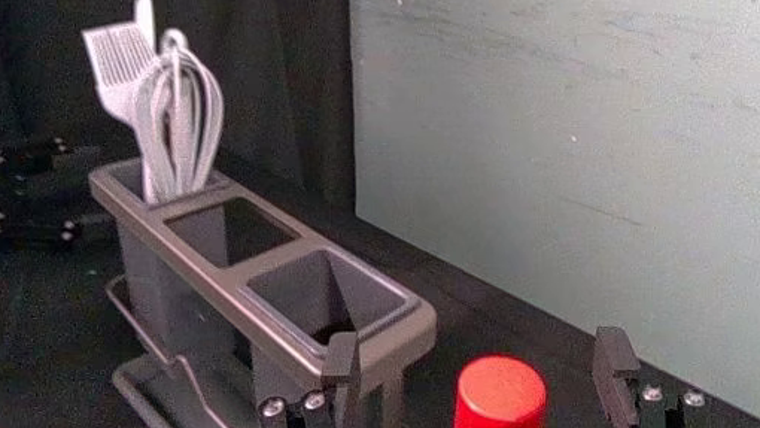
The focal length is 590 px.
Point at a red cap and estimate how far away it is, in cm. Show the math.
Pixel: (498, 413)
Endpoints: (455, 408), (546, 416)
Size in pixels = sqrt((546 - 455)^2 + (416 - 408)^2) = 91 px
Real size ≈ 2.9 cm
Depth = focal length * real size / size in pixels = 590 * 2.9 / 91 = 18.8 cm
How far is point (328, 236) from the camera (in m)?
0.61
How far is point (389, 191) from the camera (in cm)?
107.0
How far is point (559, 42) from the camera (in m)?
0.77
